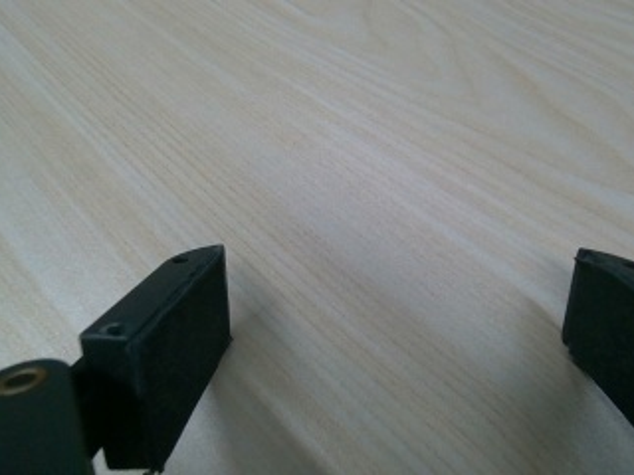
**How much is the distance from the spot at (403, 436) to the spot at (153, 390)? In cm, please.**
About 5.3 centimeters, straight-line.

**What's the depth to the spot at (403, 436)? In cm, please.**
9.0 centimeters or so.

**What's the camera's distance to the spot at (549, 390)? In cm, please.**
It's 9.1 centimeters away.

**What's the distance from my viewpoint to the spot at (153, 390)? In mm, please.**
It's roughly 64 millimeters from the lens.

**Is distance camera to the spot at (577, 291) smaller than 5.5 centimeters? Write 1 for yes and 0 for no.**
0

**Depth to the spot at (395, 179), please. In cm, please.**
About 12.2 centimeters.

